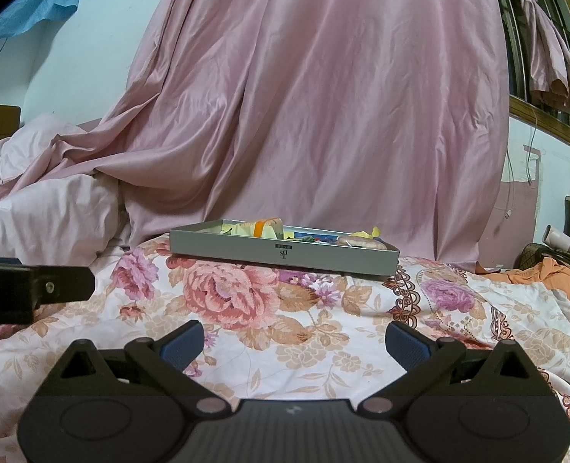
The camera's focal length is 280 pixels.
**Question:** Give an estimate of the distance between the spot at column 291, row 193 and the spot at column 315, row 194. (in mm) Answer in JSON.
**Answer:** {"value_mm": 59}

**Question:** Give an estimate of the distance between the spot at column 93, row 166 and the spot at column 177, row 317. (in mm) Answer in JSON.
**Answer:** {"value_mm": 310}

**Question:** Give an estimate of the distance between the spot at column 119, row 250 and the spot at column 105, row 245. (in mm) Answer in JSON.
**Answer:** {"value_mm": 40}

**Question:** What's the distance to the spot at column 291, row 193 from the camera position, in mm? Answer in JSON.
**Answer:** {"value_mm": 692}

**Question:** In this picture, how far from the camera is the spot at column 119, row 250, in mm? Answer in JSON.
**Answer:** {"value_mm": 507}

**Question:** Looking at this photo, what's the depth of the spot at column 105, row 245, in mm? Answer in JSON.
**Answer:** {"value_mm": 471}

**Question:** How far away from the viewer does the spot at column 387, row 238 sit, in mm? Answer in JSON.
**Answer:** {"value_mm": 718}

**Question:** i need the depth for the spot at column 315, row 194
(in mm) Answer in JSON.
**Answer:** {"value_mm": 678}

